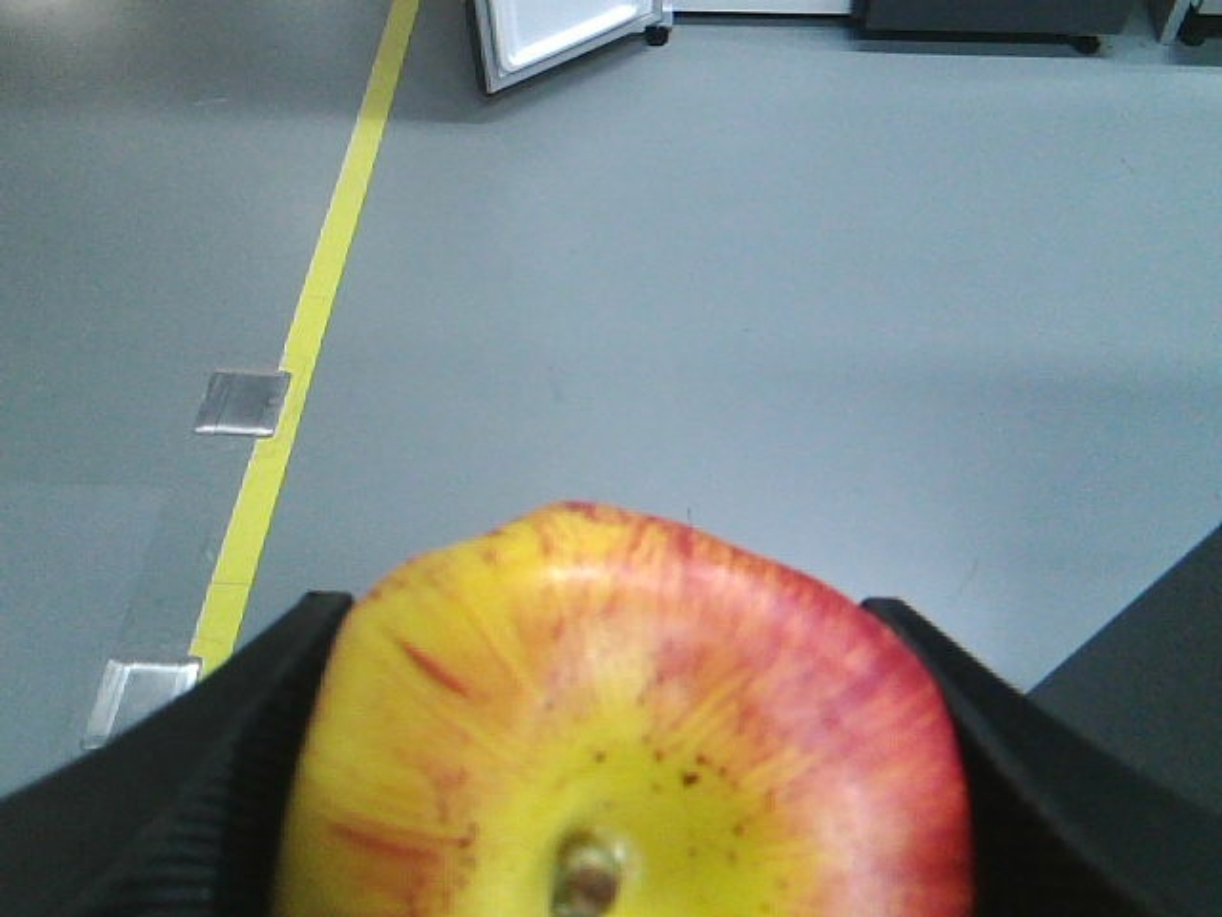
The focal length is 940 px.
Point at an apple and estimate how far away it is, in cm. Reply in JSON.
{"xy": [592, 711], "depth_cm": 9.1}
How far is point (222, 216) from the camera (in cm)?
164.4
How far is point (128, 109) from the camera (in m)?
1.816
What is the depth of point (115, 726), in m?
1.162
